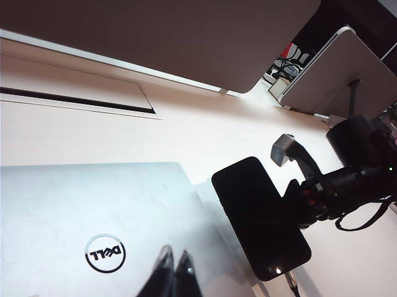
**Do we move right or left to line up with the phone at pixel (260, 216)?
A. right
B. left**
A.

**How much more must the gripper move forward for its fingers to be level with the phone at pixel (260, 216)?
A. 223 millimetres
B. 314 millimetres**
A.

